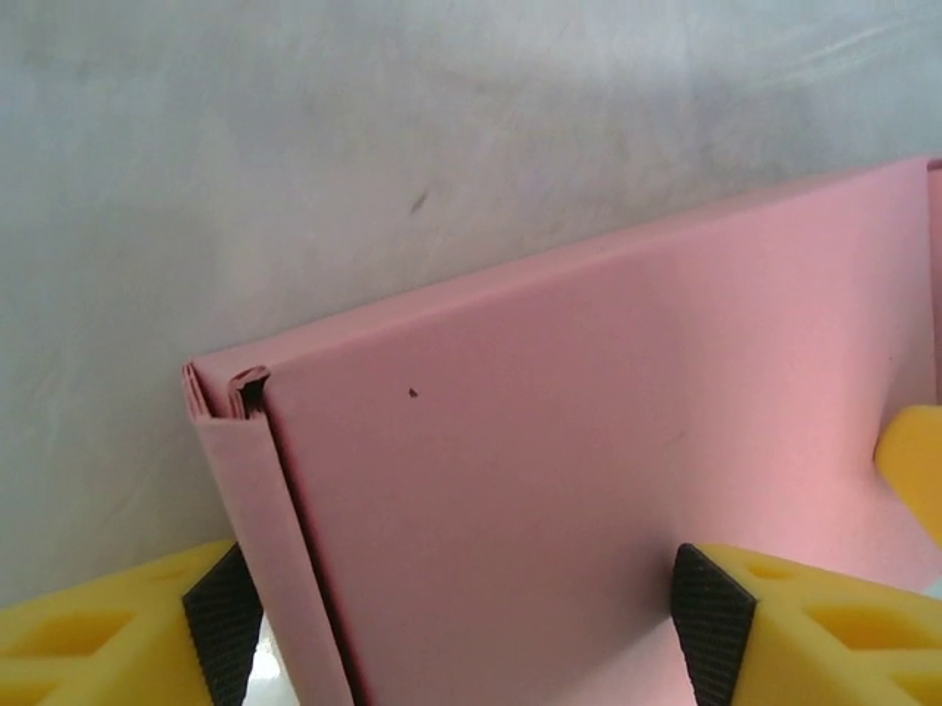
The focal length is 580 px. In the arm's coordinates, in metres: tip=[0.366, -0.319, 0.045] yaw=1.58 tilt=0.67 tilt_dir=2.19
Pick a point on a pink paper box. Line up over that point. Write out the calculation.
Pink paper box: pixel (465, 466)
Going straight down, the gripper lands at: (467, 573)
Error right in the image ≈ -0.008 m
Error up in the image ≈ 0.021 m
Image right, in the arm's axes = (cos(yaw), sin(yaw)) = (cos(1.58), sin(1.58)) = (-0.009, 1.000)
Image up, in the arm's axes = (-sin(yaw), cos(yaw)) = (-1.000, -0.009)
Move = error right * image right + error up * image up = -0.008 * (-0.009, 1.000) + 0.021 * (-1.000, -0.009) = (-0.021, -0.008) m
Target = tip + move = (0.366, -0.319) + (-0.021, -0.008) = (0.345, -0.327) m
Distance to move = sqrt((-0.021)^2 + (-0.008)^2) = 0.022 m
Lined up to begin with (within 0.02 m)? 0.022 >= 0.02, so no
